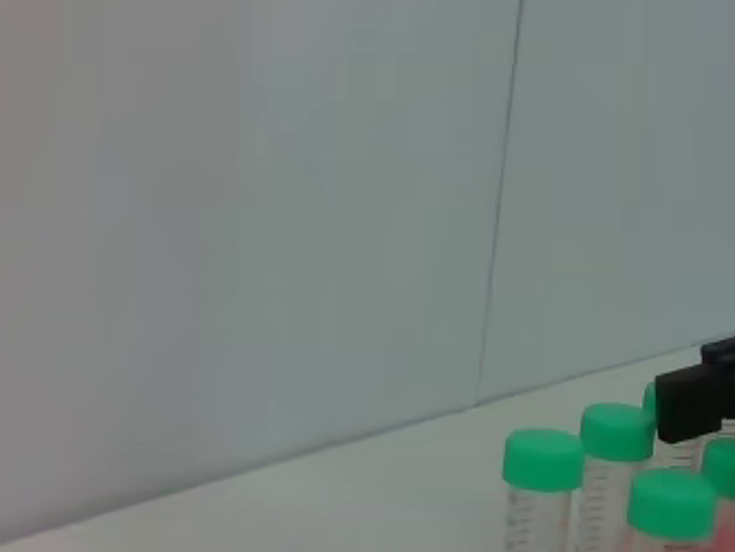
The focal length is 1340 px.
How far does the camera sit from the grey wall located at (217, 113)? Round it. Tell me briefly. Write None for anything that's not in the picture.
The range from the camera to the grey wall located at (217, 113) is 57 cm.
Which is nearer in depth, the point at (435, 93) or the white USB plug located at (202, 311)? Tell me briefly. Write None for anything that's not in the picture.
None
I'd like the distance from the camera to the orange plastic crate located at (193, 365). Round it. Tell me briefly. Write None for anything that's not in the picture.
None
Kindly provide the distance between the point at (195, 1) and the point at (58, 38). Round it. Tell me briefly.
Between the point at (195, 1) and the point at (58, 38), the distance is 6 cm.
